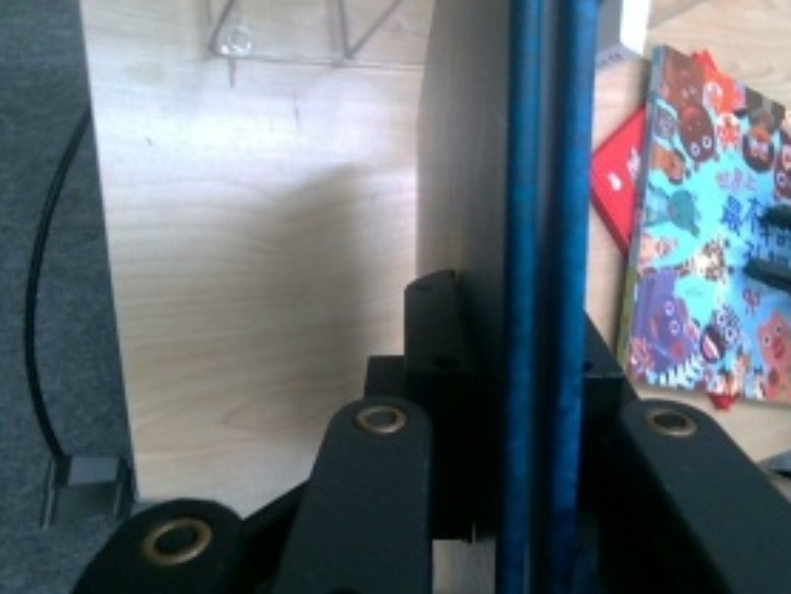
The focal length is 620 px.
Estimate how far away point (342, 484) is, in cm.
6.5
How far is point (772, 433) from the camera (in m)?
0.561
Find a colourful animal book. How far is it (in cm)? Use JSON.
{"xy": [718, 336], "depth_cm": 49.6}
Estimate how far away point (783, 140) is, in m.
0.535
